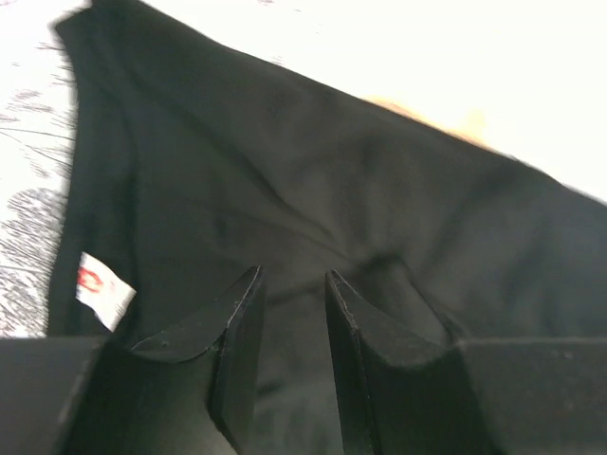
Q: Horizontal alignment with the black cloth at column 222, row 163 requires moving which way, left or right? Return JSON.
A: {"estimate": "left"}
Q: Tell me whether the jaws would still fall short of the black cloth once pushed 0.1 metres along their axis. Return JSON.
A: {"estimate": false}
